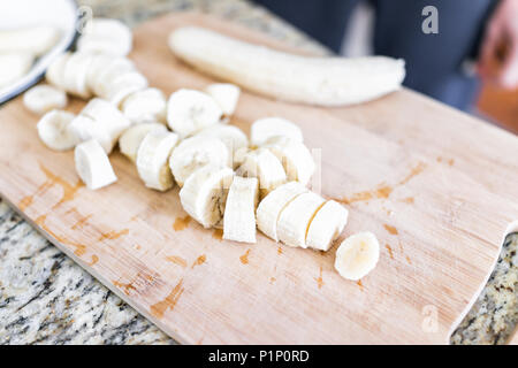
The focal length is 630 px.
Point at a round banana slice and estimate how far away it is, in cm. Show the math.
Position in the image: (241, 209)
Endpoints: (237, 240), (245, 177)
Apparent span = √((245 - 237)² + (240 - 177)²) = 64 px
True span ≈ 2.9 cm
Distance = focal length × true span / apparent span = 630 × 2.9 / 64 = 28.5 cm
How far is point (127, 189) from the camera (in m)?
0.32
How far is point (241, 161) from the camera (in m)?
0.31
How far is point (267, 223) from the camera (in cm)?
28.9
